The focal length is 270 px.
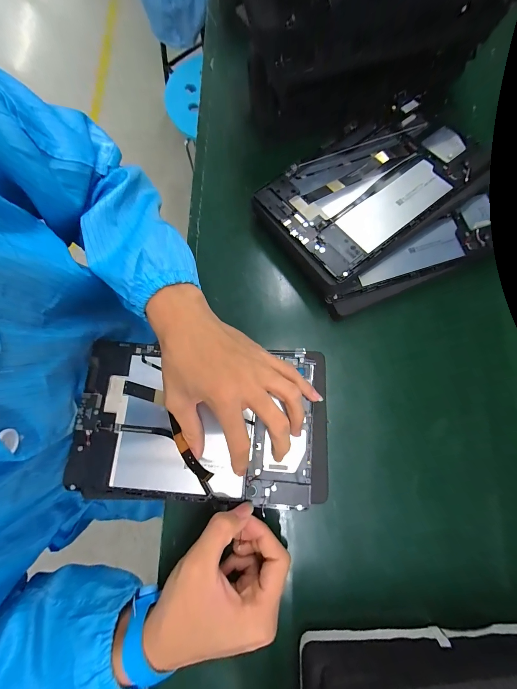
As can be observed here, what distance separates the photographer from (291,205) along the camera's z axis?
1.010 ft

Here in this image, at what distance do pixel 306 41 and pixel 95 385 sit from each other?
444mm

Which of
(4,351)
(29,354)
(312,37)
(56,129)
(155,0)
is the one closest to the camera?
(4,351)

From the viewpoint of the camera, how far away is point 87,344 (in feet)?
0.925

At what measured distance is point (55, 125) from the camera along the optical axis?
0.771ft

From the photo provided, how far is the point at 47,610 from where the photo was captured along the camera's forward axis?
258 millimetres

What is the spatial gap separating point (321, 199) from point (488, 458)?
1.141ft

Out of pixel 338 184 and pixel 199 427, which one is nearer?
pixel 199 427

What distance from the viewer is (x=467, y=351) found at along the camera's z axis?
0.319 meters

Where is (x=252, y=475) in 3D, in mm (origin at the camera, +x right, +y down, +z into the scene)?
(-6, 131, 269)

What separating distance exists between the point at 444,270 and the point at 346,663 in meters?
0.389

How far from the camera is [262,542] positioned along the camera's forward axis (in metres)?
0.239

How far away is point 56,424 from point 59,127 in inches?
10.34

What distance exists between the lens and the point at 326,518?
294 millimetres

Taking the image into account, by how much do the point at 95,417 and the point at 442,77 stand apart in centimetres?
57.4

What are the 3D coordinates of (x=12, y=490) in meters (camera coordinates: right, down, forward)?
(-0.197, 0.117, 0.216)

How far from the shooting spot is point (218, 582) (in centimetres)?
21.6

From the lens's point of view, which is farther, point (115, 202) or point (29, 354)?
point (115, 202)

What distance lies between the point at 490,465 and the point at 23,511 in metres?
0.472

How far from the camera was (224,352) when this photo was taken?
246mm

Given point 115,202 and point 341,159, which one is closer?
point 115,202

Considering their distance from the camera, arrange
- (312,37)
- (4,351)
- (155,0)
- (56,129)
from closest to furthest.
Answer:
(4,351), (56,129), (312,37), (155,0)

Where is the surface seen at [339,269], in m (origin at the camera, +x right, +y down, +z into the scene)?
(0.084, -0.078, 0.281)
